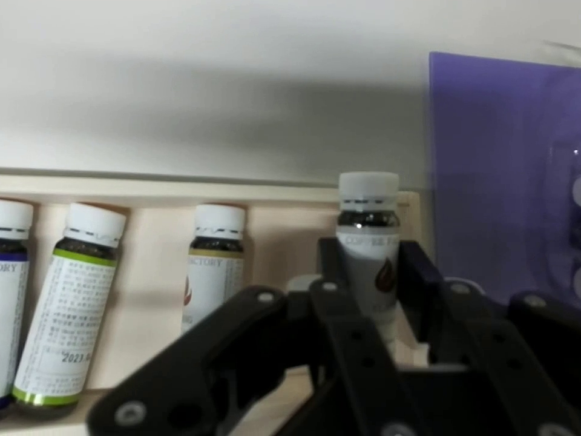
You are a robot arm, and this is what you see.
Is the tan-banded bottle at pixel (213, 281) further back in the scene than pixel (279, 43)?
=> No
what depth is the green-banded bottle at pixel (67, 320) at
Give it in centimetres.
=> About 16.8 centimetres
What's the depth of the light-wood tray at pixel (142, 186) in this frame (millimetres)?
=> About 192 millimetres
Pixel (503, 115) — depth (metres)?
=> About 0.257 metres
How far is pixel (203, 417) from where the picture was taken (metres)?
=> About 0.083 metres
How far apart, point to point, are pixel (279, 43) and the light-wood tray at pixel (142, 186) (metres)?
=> About 0.098 metres
